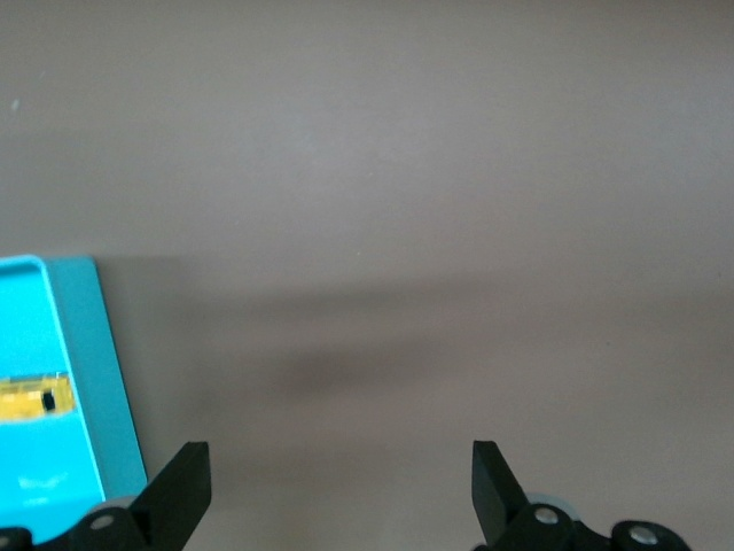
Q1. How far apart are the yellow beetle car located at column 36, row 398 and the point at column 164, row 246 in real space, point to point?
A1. 22.7 centimetres

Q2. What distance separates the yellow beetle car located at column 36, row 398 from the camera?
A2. 50.5 centimetres

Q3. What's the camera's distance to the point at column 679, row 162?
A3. 54.1 centimetres

